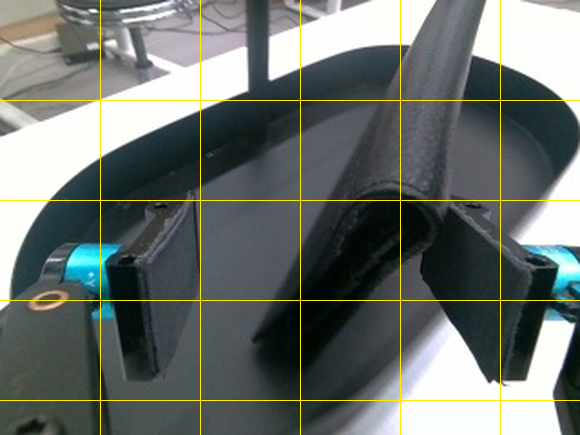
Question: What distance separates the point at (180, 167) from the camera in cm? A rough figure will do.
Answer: 22

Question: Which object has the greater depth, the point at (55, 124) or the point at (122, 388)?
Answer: point at (55, 124)

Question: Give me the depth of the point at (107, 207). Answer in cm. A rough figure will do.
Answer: 19

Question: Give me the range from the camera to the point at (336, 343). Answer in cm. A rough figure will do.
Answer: 15

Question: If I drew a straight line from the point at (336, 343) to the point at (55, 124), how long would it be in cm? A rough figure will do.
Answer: 24

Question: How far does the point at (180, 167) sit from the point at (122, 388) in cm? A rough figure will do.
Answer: 12

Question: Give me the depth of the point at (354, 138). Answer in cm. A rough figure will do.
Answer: 25

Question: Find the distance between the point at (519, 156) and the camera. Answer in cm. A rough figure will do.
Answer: 24

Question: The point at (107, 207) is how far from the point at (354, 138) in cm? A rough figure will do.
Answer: 15

